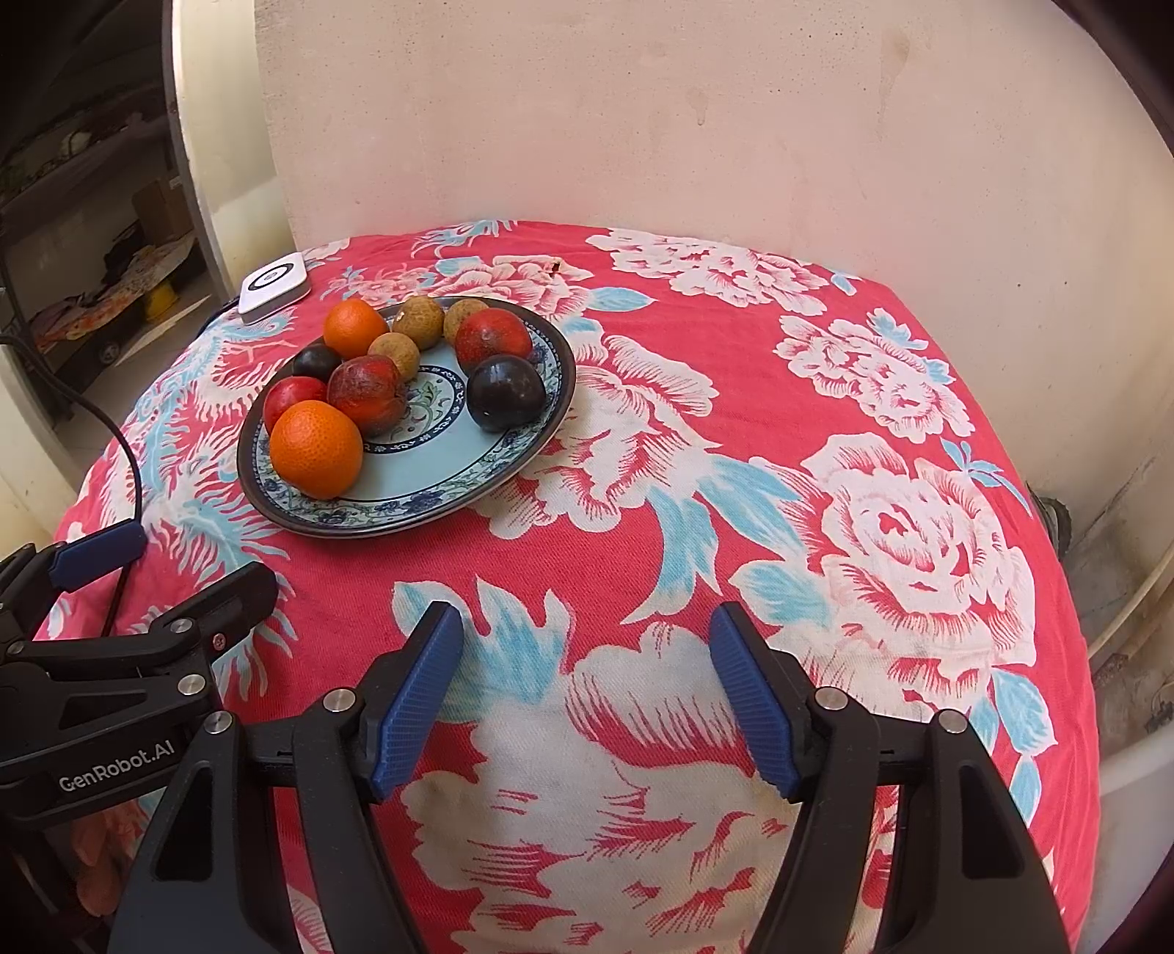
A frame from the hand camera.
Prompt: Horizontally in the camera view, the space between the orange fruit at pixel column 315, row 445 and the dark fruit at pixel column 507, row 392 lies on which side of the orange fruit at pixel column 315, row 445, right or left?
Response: Right

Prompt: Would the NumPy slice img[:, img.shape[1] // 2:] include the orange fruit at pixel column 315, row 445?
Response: No

